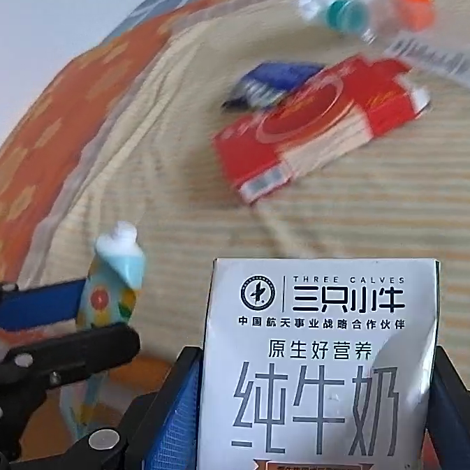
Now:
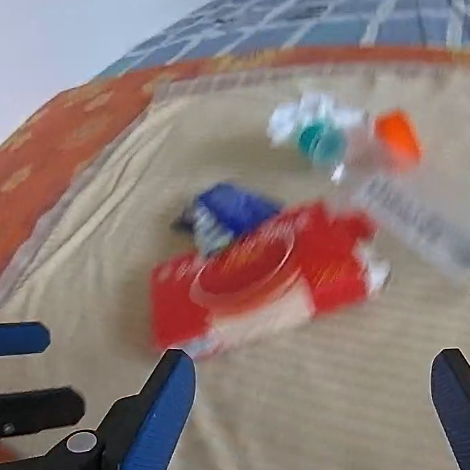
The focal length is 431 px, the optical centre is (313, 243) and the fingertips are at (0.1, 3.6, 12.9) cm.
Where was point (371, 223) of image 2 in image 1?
[405, 64]
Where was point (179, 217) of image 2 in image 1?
[228, 99]
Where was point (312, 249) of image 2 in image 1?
[360, 86]
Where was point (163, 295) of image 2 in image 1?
[230, 149]
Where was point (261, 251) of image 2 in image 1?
[314, 95]
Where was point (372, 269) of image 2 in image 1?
[415, 91]
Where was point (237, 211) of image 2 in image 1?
[284, 76]
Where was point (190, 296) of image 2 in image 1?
[257, 139]
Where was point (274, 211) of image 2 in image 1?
[317, 69]
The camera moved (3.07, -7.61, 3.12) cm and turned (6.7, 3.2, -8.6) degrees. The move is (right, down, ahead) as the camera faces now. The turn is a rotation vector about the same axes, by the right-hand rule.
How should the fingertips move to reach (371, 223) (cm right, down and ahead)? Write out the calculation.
In image 1: (405, 64)
Lens distortion: too large to triangulate
Depth ≈ 28.1 cm
Right of the camera = (x − centre x) × depth / focal length = (371 − 313) × 28.1 / 431 = 3.8 cm
Down from the camera = (y − centre y) × depth / focal length = (223 − 243) × 28.1 / 431 = -1.3 cm
Offset = (right, down, depth) − fingertips = (3.8, -1.3, 28.1) − (0.1, 3.6, 12.9) = (3.7, -4.9, 15.2) cm
Between the fingers? no
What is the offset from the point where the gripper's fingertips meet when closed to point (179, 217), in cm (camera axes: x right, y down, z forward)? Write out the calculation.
In image 1: (228, 99)
Lens distortion: too large to triangulate
Depth ≈ 34.3 cm
Right of the camera ≈ -11.0 cm
Down from the camera ≈ -2.2 cm
Offset = (right, down, depth) − fingertips = (-11.0, -2.2, 34.3) − (0.1, 3.6, 12.9) = (-11.1, -5.8, 21.4) cm
Between the fingers? no
